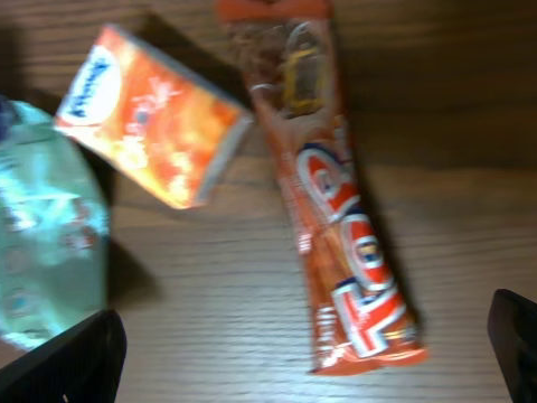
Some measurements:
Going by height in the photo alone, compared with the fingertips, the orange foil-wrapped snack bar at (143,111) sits higher.
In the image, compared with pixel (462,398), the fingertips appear higher.
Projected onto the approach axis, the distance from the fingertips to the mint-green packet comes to 67 millimetres.
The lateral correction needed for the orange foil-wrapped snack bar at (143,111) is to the left.
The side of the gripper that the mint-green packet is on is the left.
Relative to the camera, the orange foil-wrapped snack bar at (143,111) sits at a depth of 154 millimetres.
